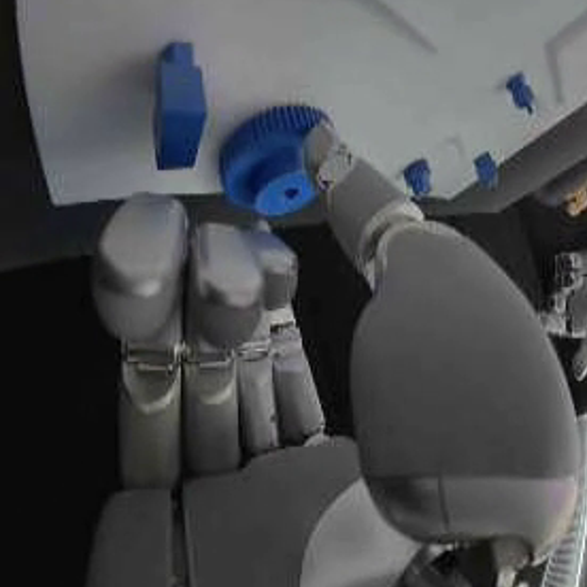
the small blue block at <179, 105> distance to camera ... 6.6 cm
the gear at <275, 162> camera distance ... 12.2 cm
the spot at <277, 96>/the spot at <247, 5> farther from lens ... the spot at <277, 96>
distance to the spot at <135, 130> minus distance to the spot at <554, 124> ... -10.3 cm
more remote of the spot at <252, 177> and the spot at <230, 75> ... the spot at <252, 177>
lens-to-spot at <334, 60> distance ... 9.7 cm
